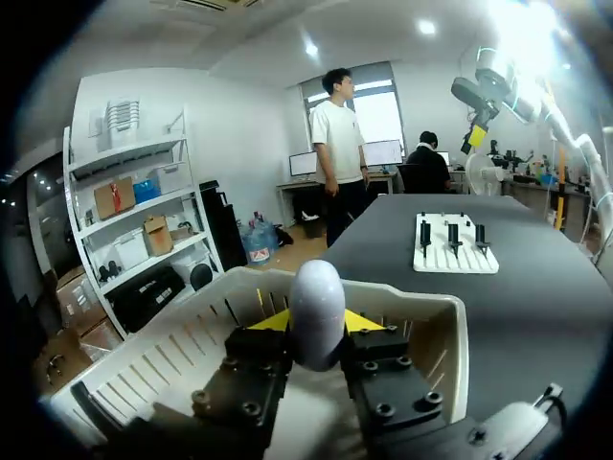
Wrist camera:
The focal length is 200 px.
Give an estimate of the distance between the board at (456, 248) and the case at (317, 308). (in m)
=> 0.325 m
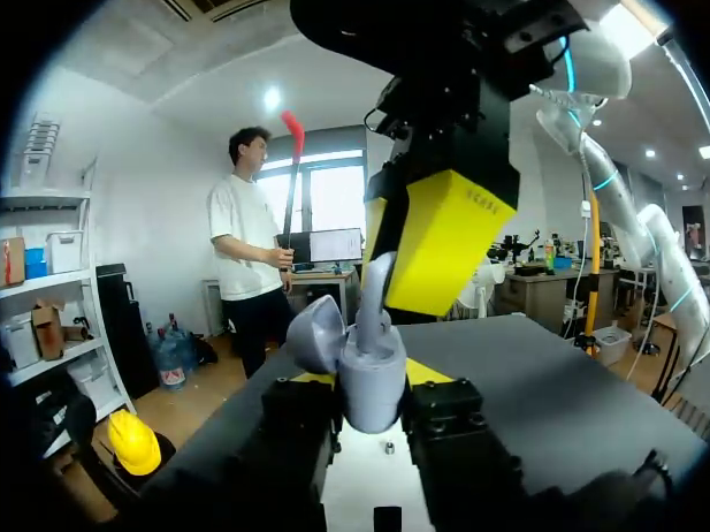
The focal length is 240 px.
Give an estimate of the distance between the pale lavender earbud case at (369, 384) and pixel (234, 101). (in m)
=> 2.941 m
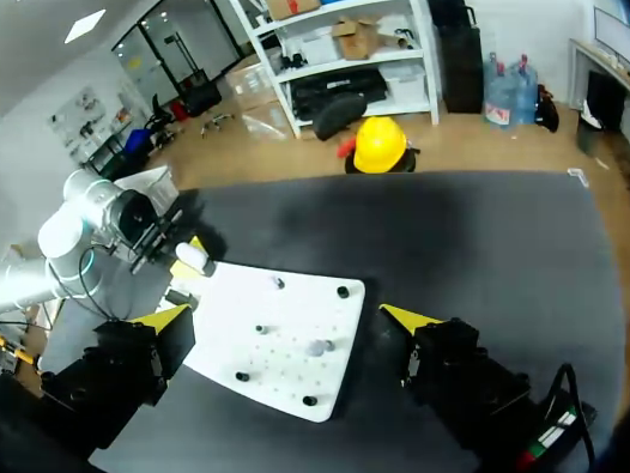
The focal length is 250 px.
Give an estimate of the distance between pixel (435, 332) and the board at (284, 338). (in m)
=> 0.218 m
